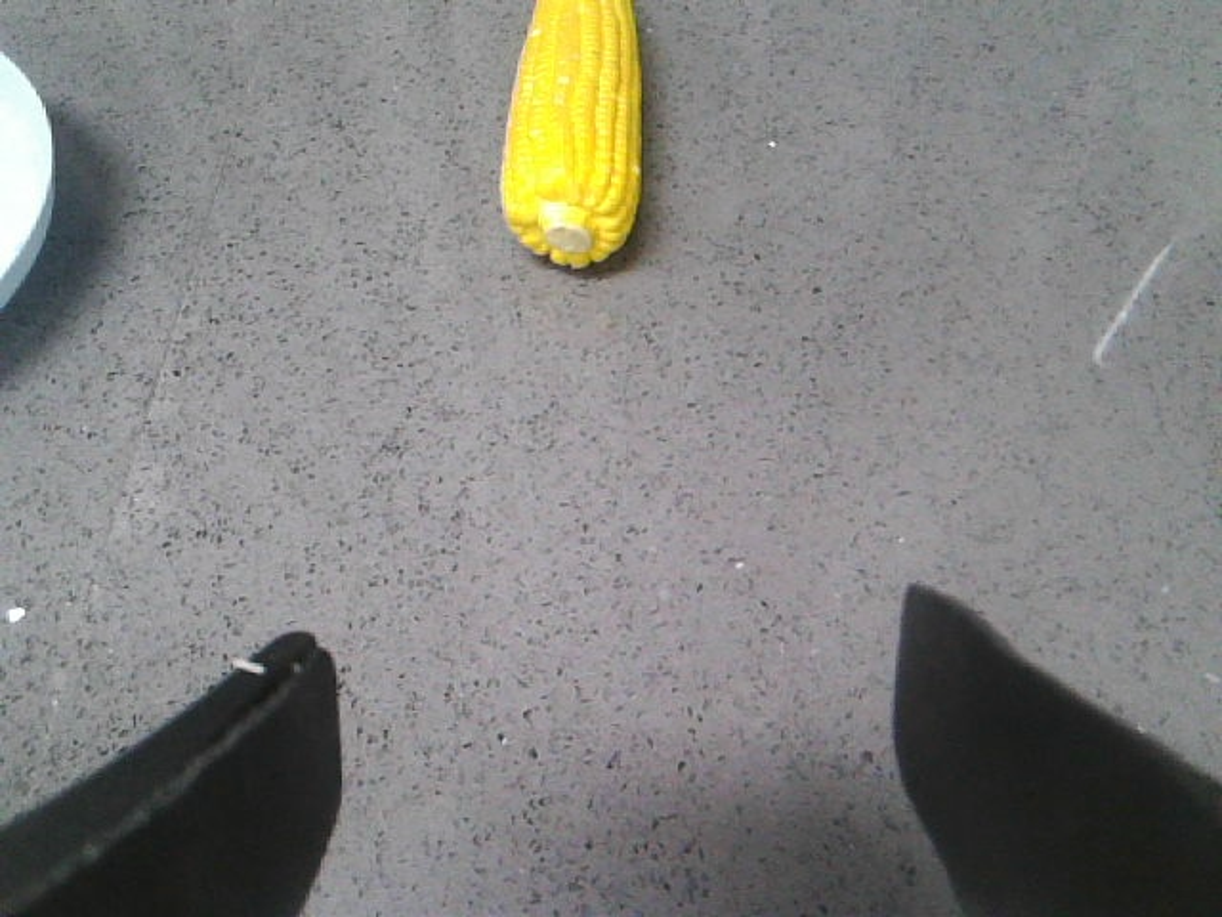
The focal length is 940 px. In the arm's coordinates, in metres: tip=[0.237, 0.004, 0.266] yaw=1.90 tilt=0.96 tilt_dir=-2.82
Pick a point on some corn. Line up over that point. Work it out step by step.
Corn: at (569, 170)
Going straight down, the gripper lands at: (630, 900)
Offset right in the image ~ -0.014 m
Offset up in the image ~ 0.224 m
Image right, in the arm's axes = (cos(yaw), sin(yaw)) = (cos(1.90), sin(1.90)) = (-0.323, 0.946)
Image up, in the arm's axes = (-sin(yaw), cos(yaw)) = (-0.946, -0.323)
Move = offset right * image right + offset up * image up = -0.014 * (-0.323, 0.946) + 0.224 * (-0.946, -0.323) = (-0.207, -0.086) m
Target = tip + move = (0.237, 0.004) + (-0.207, -0.086) = (0.030, -0.082) m
Distance to move = sqrt((-0.207)**2 + (-0.086)**2) = 0.224 m
Lined up before the move (within 0.02 m)? 0.224 >= 0.02, so no
